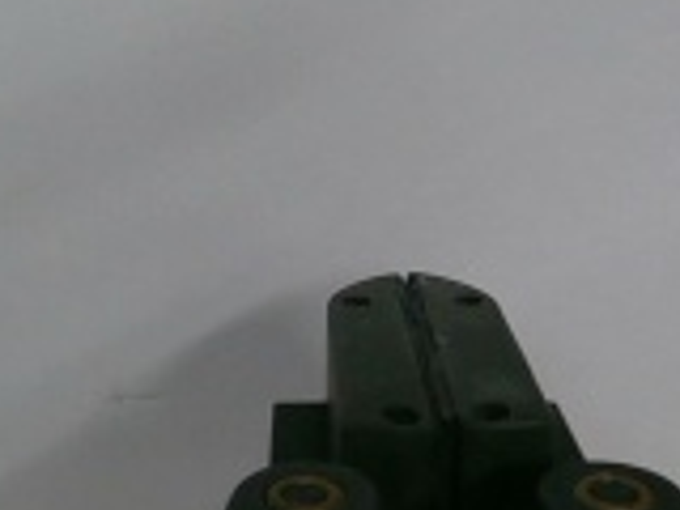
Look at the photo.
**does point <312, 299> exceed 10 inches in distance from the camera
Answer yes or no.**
no

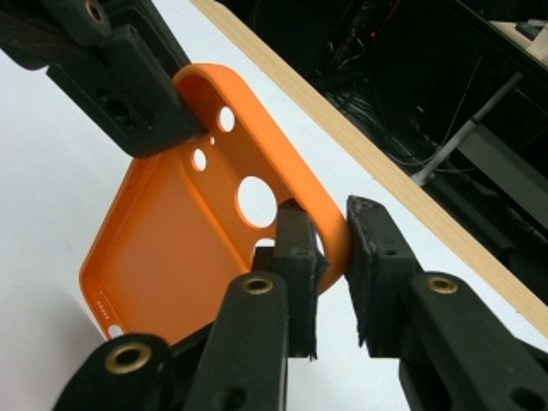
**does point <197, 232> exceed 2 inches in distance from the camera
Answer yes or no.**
yes

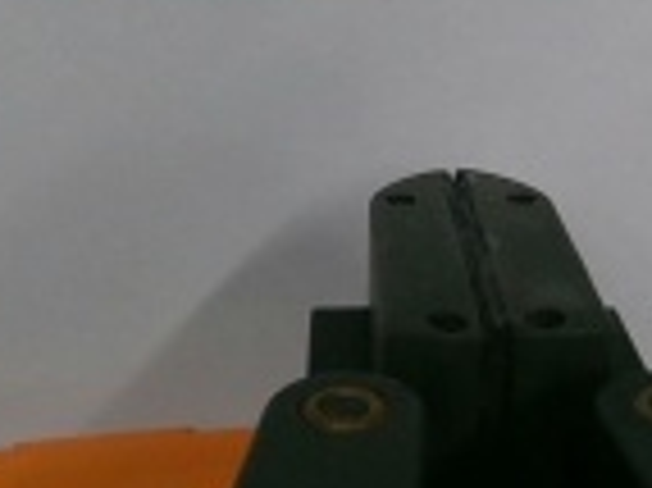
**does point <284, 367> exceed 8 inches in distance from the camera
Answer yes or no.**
no

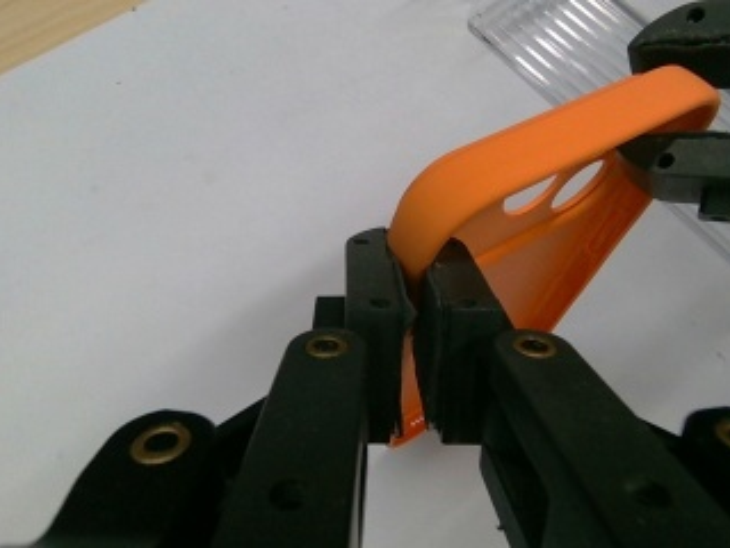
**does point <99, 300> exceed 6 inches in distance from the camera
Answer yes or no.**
yes

